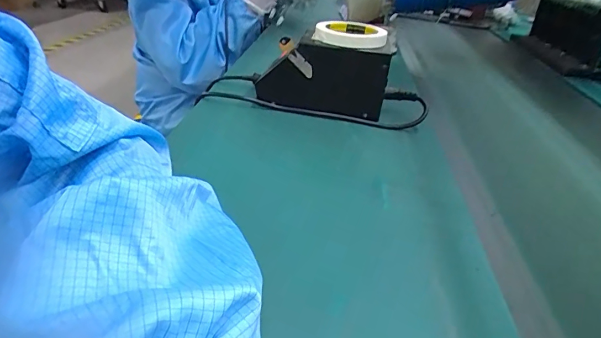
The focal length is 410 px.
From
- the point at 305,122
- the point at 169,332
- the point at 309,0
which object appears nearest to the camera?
the point at 169,332

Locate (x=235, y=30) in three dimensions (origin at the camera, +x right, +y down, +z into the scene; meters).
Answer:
(-0.160, -0.341, 1.010)

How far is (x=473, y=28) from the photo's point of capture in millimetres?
1407

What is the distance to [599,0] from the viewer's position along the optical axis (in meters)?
1.046

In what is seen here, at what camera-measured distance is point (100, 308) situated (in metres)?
0.183

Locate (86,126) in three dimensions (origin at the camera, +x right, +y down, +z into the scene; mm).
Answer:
(-157, -31, 300)

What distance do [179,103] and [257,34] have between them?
0.277 m

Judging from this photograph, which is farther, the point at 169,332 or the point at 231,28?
the point at 231,28

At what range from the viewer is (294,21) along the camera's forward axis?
1171 millimetres

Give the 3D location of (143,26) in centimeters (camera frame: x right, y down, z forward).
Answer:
(-36.2, -32.8, 94.4)

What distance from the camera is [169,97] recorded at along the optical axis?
1.100m

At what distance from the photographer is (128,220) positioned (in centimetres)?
24.1

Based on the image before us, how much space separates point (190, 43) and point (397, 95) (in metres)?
0.546

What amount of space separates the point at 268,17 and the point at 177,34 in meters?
0.296

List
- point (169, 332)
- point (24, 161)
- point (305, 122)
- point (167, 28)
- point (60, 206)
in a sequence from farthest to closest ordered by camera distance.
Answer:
point (167, 28) → point (305, 122) → point (24, 161) → point (60, 206) → point (169, 332)

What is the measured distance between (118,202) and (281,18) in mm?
1054

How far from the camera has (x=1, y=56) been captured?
0.900ft

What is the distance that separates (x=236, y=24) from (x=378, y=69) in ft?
1.796

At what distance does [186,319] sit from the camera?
182 millimetres

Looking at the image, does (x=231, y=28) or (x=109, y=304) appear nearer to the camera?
(x=109, y=304)

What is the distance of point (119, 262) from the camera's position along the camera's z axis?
23.0 centimetres

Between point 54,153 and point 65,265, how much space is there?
0.092 m

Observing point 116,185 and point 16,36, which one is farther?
point 16,36
